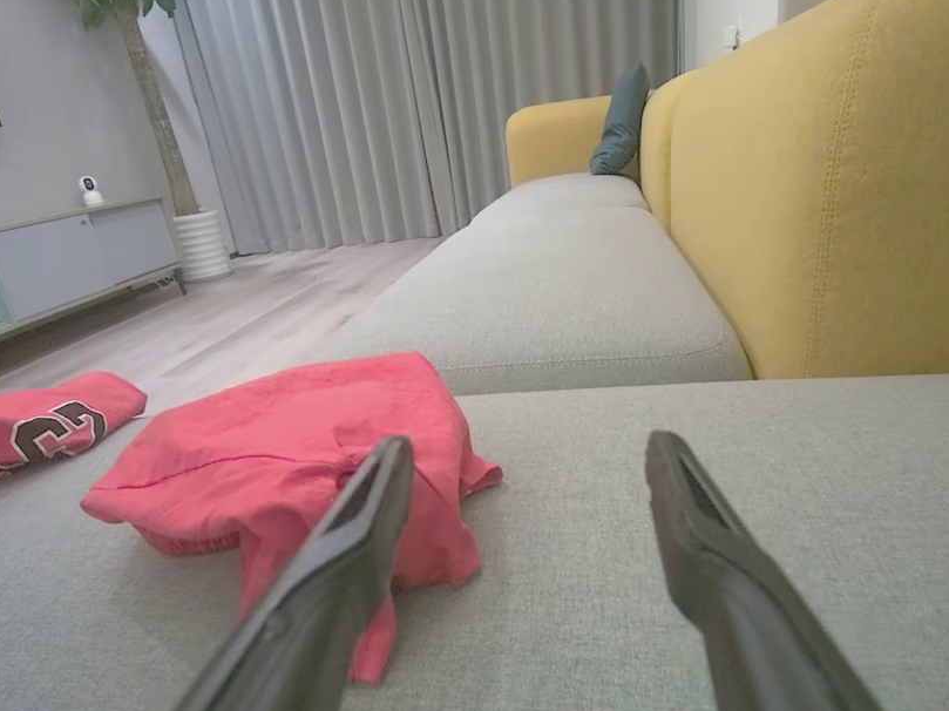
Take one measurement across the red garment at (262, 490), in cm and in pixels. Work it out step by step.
Physical size: about 20.3 cm
Endpoints: (88, 511), (488, 463)
Size in pixels = sqrt((488 - 88)^2 + (511 - 463)^2) = 403 px
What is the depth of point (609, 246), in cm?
103.6
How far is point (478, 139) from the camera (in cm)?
364.5
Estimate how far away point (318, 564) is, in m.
0.079
